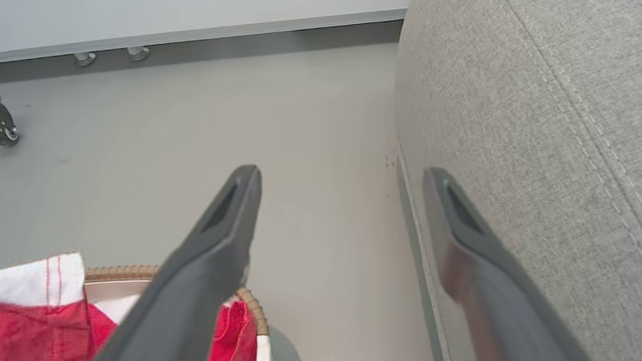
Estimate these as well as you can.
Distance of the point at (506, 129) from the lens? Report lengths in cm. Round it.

20

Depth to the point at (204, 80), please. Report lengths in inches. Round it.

26

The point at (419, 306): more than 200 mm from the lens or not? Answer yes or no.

yes

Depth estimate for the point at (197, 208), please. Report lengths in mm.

531

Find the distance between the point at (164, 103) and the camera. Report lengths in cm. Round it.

65

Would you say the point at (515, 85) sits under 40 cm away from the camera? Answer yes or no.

yes

